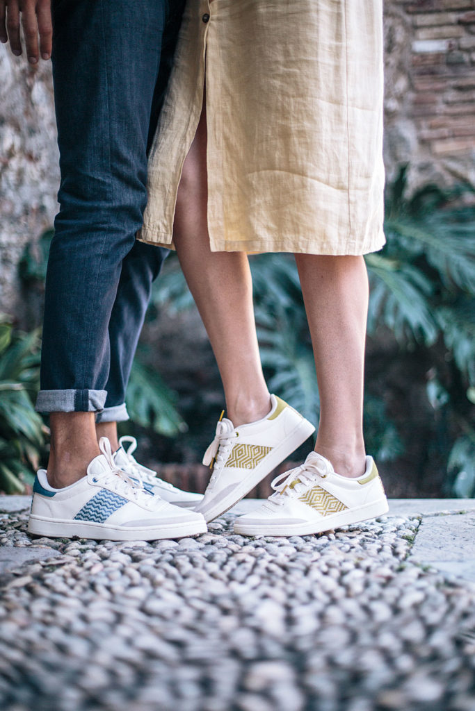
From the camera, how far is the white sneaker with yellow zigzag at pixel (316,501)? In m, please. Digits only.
1.58

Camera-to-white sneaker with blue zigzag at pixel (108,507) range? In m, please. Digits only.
1.56

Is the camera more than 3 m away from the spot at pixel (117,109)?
No.

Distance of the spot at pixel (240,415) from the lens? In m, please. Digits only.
1.68

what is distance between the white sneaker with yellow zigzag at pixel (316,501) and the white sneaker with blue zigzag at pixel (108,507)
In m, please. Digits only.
0.35

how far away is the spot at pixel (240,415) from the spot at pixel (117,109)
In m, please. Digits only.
0.57

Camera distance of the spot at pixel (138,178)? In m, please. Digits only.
1.60

